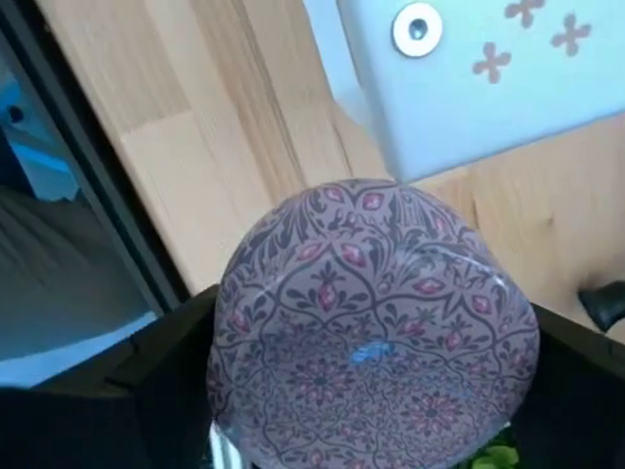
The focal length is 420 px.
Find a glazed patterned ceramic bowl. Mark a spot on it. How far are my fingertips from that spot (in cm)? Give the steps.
Where the fingertips would meet: pixel (360, 303), depth ≈ 10.9 cm
Glazed patterned ceramic bowl: pixel (371, 358), depth ≈ 7.8 cm
Ahead = object depth - fingertip depth = 7.8 - 10.9 = -3.1 cm
Right of the fingertips ≈ -0.1 cm
Down from the fingertips ≈ 0.5 cm
Straight-line distance = √(ahead² + right² + down²) = √((-3.1)² + (-0.1)² + 0.5²) = 3.1 cm
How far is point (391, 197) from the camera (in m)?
0.08
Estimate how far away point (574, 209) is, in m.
0.27
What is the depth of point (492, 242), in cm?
27.2
